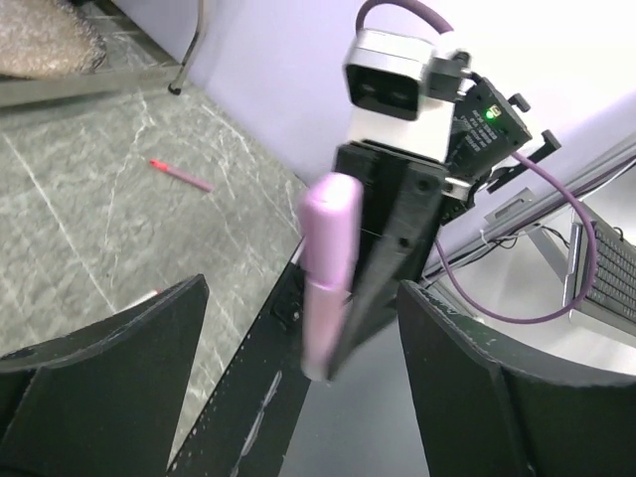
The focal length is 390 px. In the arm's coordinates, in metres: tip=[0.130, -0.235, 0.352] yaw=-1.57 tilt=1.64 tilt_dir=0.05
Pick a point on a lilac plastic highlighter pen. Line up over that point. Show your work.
Lilac plastic highlighter pen: at (330, 213)
Spot straight below the gripper: (78, 470)
Error right in the picture ≈ -0.007 m (measured parallel to the ground, though from here the point appears right of the landing spot)
Error up in the picture ≈ 0.015 m
Picture right, in the arm's axes = (cos(yaw), sin(yaw)) = (cos(-1.57), sin(-1.57)) = (0.001, -1.000)
Picture up, in the arm's axes = (-sin(yaw), cos(yaw)) = (1.000, 0.001)
Move = error right × picture right + error up × picture up = -0.007 × (0.001, -1.000) + 0.015 × (1.000, 0.001) = (0.015, 0.007) m
New position = tip + move = (0.130, -0.235) + (0.015, 0.007) = (0.145, -0.228) m
Distance to move = √(0.015² + 0.007²) = 0.017 m
Already lined up (within 0.02 m)? 0.017 < 0.02, so yes
